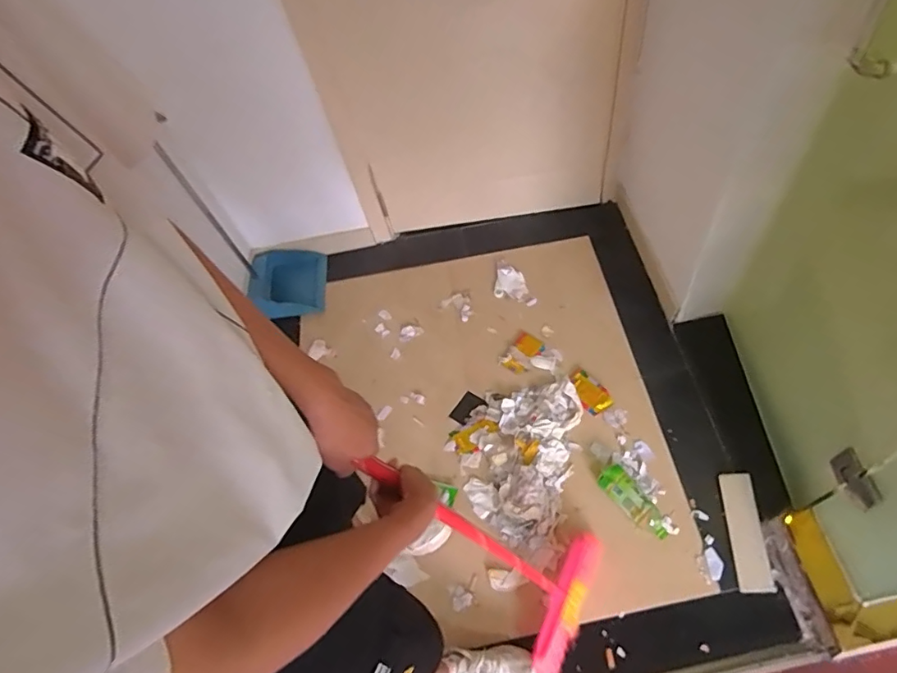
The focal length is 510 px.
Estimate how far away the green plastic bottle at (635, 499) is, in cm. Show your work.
Endpoints: (602, 467), (665, 538)
Actual size ≈ 23.0 cm
Apparent size = √((665 − 602)² + (538 − 467)²) = 95 px
Distance = focal length × actual size ÷ apparent size = 510 × 23.0 ÷ 95 = 123.5 cm
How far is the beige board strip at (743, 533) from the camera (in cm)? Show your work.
Endpoints: (734, 472), (758, 593)
Actual size ≈ 28.9 cm
Apparent size = √((758 − 734)² + (593 − 472)²) = 123 px
Distance = focal length × actual size ÷ apparent size = 510 × 28.9 ÷ 123 = 119.8 cm
